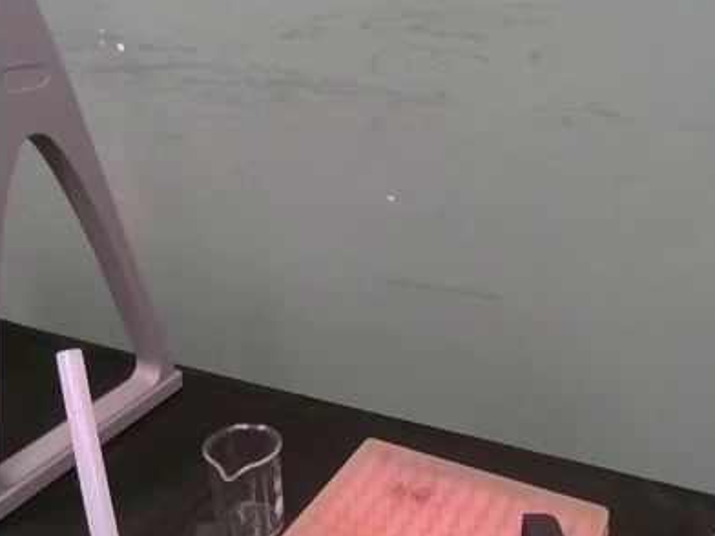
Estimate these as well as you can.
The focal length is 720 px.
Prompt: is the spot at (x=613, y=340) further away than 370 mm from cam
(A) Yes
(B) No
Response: A

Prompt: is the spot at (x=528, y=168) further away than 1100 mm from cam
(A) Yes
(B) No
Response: B

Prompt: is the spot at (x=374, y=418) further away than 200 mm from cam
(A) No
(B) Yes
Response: B

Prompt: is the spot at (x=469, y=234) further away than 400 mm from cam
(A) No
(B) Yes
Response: B

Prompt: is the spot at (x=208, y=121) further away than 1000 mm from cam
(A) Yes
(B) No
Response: B

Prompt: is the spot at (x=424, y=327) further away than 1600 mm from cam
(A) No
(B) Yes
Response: A

